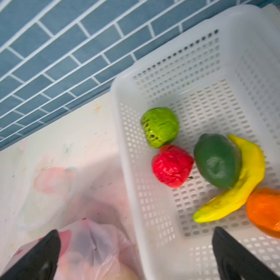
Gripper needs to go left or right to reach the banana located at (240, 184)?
Right
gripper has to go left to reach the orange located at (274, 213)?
Nope
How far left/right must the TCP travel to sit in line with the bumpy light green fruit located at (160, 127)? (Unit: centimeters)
Right 5.1cm
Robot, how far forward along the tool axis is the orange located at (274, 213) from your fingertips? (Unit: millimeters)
~87mm
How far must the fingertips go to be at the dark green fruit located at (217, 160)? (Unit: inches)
~7.9in
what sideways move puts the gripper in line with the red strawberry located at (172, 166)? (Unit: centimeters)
Right 6.7cm
